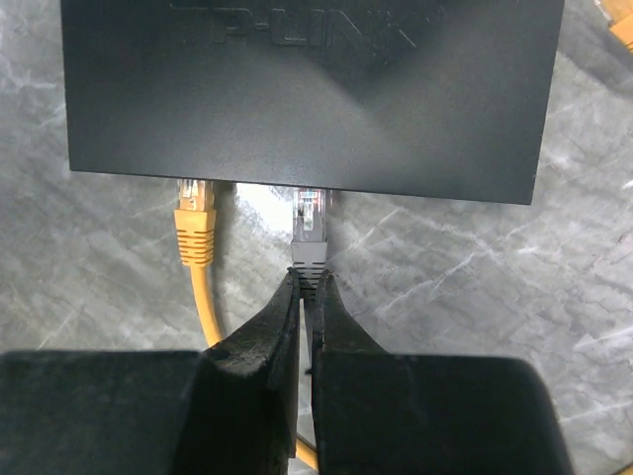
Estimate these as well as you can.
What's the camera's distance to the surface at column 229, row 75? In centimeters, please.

Approx. 12.3 centimeters.

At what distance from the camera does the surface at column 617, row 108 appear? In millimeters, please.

Approx. 134 millimeters.

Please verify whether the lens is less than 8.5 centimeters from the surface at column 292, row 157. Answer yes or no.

No.

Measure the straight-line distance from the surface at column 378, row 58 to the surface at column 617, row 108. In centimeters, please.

Approx. 8.8 centimeters.

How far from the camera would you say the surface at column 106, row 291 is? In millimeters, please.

Approx. 174 millimeters.

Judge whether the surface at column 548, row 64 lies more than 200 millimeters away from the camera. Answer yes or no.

No.

